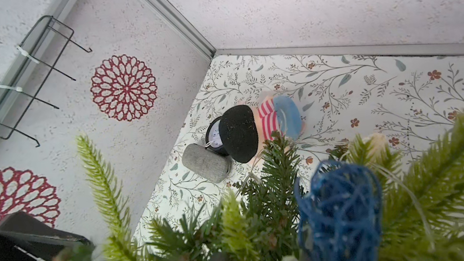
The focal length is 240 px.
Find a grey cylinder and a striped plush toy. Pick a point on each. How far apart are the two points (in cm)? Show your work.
Grey cylinder: pixel (207, 162), depth: about 57.5 cm
Striped plush toy: pixel (275, 120), depth: about 46.8 cm
Difference across the image: about 18.3 cm
Depth difference = 57.5 - 46.8 = 10.7 cm
Total distance = sqrt(difference across the image^2 + depth difference^2) = sqrt(18.3^2 + 10.7^2) = 21.2 cm
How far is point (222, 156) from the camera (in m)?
0.589
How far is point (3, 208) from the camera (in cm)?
51.9
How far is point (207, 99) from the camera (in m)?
0.728
